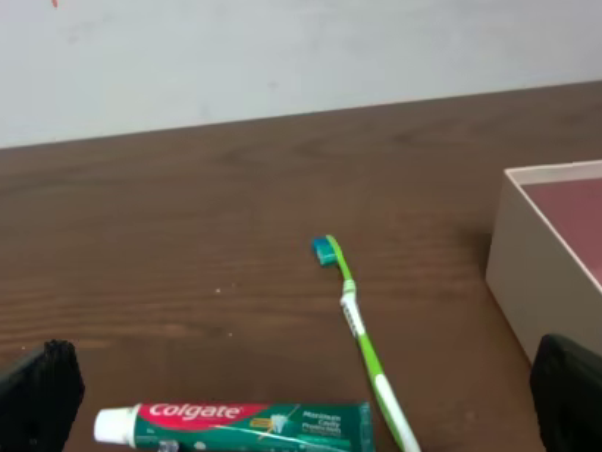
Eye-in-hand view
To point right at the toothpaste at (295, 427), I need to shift zero inches right and six inches down.
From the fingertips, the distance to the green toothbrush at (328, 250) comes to eleven inches.
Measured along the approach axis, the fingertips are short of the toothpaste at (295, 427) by four inches.
